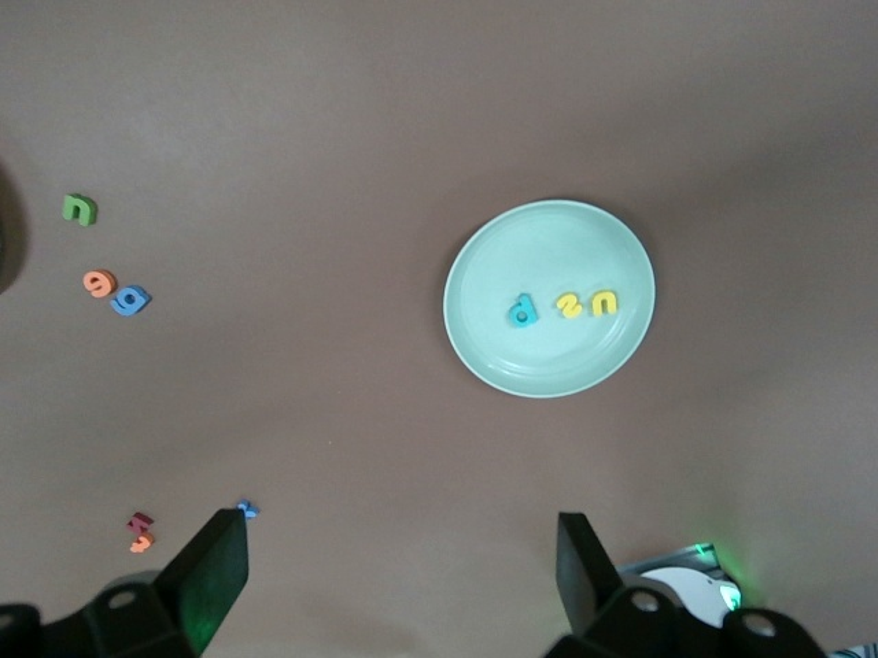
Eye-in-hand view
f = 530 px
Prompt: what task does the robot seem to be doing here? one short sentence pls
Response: It seems to be picking up small toy letters and putting them on the plate.

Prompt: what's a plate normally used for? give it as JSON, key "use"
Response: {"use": "serving or holding food"}

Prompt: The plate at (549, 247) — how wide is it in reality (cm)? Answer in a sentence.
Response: My estimate is 19.8 cm.

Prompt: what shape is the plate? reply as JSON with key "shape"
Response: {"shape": "round"}

